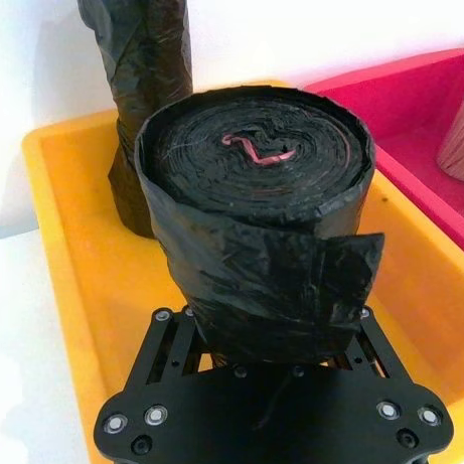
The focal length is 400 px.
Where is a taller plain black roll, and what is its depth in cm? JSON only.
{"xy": [255, 175], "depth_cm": 8.3}
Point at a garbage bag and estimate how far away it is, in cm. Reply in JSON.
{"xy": [141, 34], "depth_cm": 17.8}
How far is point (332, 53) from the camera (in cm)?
29.4
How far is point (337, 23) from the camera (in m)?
0.278
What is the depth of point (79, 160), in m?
0.257
